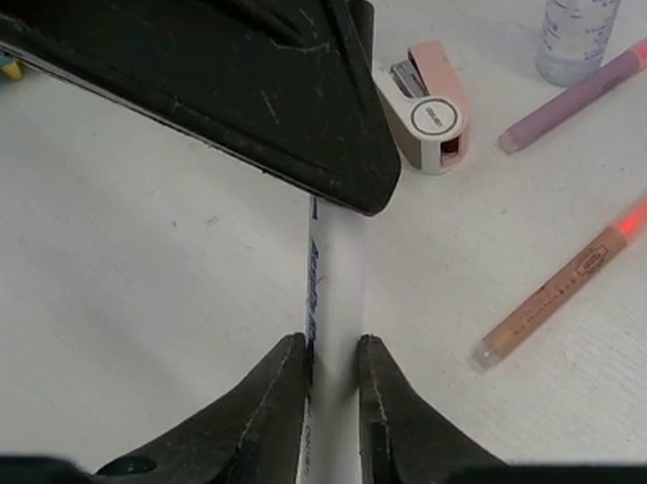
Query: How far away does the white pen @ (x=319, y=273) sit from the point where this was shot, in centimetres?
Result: around 14.0 centimetres
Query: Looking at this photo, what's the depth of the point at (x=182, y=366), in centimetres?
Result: around 28.0 centimetres
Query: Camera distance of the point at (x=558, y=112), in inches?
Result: around 11.8 inches
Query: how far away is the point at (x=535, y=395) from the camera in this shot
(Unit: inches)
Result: around 9.7 inches
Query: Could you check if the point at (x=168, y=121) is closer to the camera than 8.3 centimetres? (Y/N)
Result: N
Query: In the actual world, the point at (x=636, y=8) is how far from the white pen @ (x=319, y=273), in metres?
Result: around 0.286 metres
